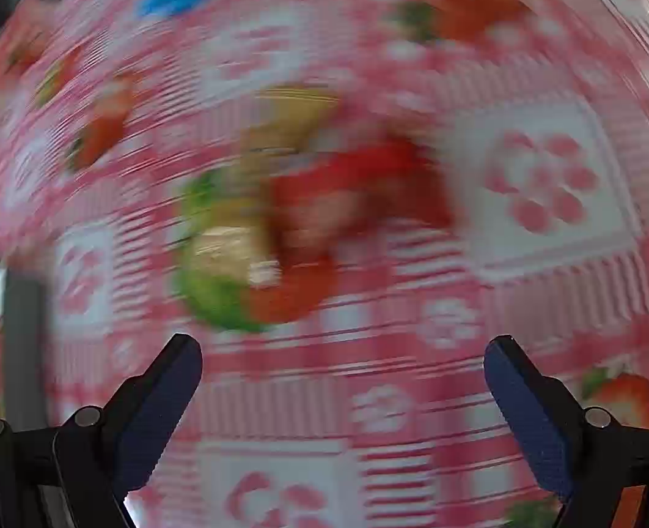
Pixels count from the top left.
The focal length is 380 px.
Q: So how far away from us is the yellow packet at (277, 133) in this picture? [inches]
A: 6.4
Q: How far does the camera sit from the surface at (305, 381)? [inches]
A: 5.6
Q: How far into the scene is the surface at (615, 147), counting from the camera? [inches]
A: 4.7
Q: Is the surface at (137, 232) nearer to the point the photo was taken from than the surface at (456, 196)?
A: no
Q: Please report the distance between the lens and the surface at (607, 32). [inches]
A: 5.0
